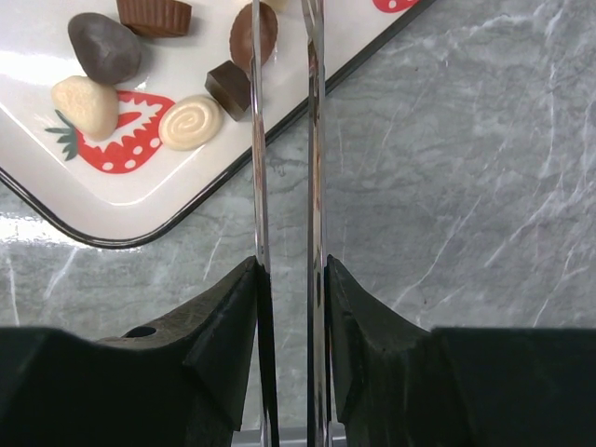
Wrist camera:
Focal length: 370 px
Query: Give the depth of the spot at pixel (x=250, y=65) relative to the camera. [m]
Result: 0.199 m
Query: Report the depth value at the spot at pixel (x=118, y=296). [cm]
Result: 23.1 cm
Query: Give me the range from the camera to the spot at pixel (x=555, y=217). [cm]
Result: 30.0 cm
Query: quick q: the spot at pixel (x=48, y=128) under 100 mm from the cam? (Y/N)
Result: N
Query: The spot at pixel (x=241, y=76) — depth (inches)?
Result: 7.7 in
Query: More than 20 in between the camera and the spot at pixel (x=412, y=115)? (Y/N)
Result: N
